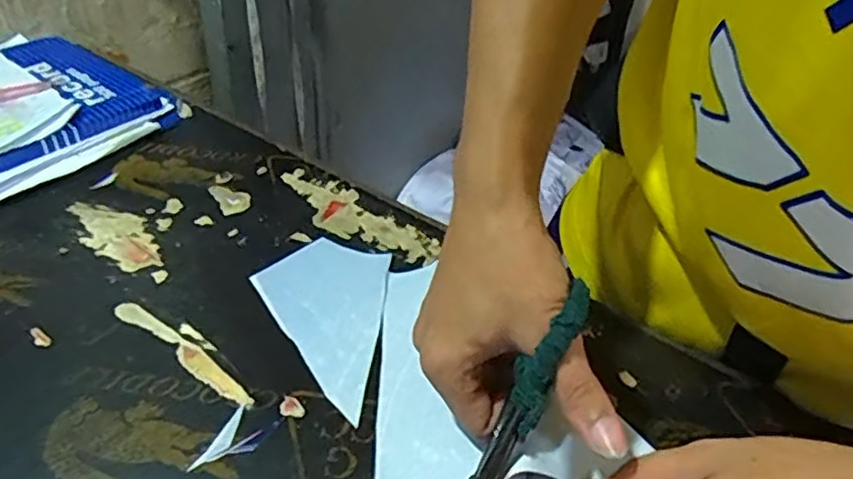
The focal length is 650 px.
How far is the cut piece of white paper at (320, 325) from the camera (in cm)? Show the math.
Edge pixels: (354, 249), (354, 428)
Real size ≈ 11.9 cm
Size in pixels = 428 - 249 = 179 px
Distance from the camera = focal length × real size / size in pixels = 650 × 11.9 / 179 = 43.2 cm
